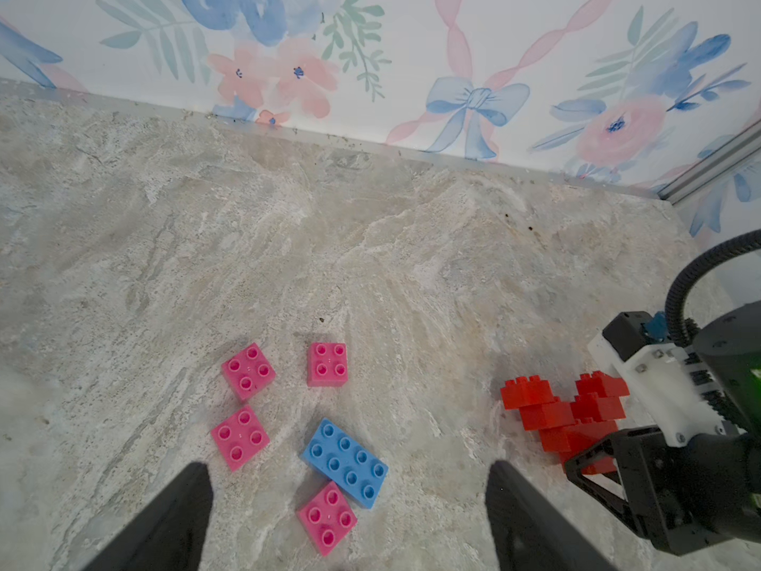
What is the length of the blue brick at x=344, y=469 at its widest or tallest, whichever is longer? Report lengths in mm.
approx. 63 mm
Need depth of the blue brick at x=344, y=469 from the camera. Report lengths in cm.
approx. 27.3 cm
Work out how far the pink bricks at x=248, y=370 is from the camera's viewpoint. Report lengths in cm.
approx. 28.5 cm
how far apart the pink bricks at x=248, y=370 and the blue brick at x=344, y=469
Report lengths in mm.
approx. 102 mm
